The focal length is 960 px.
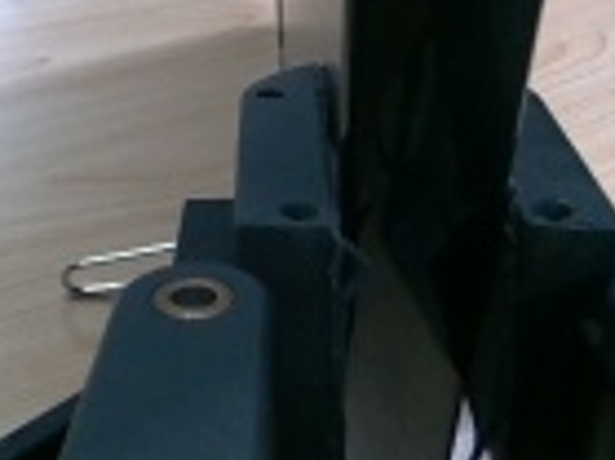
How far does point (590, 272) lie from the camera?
0.081 m

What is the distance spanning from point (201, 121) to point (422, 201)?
289 mm

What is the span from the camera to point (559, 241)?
0.262ft

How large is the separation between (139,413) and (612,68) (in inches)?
17.70

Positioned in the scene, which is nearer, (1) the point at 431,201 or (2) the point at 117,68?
(1) the point at 431,201

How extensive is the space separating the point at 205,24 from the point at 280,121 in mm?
316

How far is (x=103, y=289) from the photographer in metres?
0.302

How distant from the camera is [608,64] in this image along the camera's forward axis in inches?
18.76

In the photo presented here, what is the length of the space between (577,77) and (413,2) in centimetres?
41.1

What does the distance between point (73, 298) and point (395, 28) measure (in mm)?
241

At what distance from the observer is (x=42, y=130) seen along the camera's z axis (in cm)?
33.7

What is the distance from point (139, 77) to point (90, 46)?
24 millimetres

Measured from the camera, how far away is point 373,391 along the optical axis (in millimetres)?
95

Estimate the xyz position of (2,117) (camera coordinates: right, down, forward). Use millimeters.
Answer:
(-108, -40, 335)

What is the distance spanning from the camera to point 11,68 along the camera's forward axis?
0.351m

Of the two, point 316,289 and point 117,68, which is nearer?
point 316,289

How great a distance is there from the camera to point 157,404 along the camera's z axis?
0.065 m

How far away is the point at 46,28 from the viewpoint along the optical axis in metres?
0.371

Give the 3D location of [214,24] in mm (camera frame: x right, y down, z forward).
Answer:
(-40, -88, 404)

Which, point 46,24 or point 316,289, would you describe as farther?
point 46,24

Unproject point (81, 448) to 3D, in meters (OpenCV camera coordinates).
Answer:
(-0.014, 0.014, 0.061)
